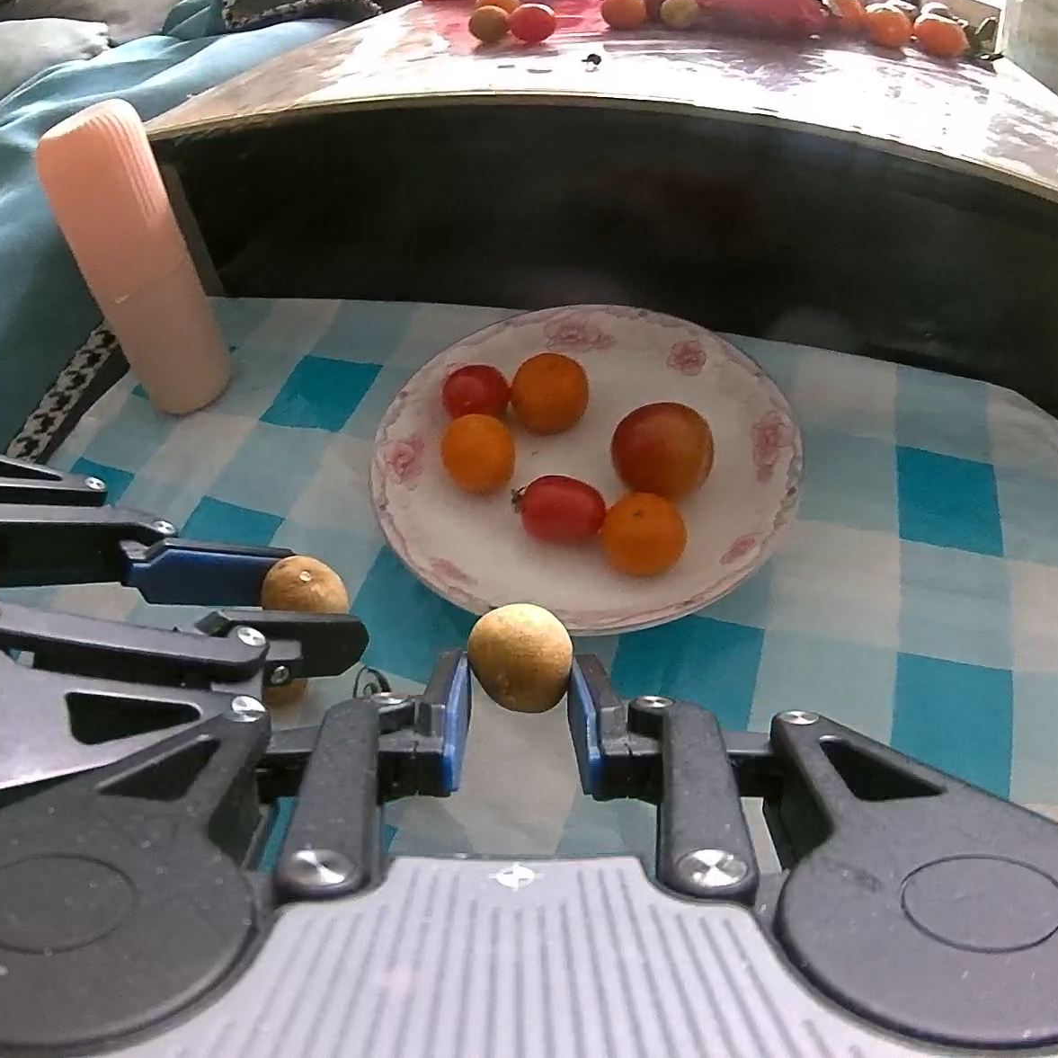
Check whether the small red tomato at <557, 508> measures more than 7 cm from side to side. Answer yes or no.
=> no
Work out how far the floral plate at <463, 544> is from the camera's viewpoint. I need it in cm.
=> Its depth is about 27.6 cm.
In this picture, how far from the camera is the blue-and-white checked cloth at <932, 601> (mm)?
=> Estimated at 238 mm.
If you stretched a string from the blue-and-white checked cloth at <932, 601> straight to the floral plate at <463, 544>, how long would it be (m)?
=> They're about 0.200 m apart.
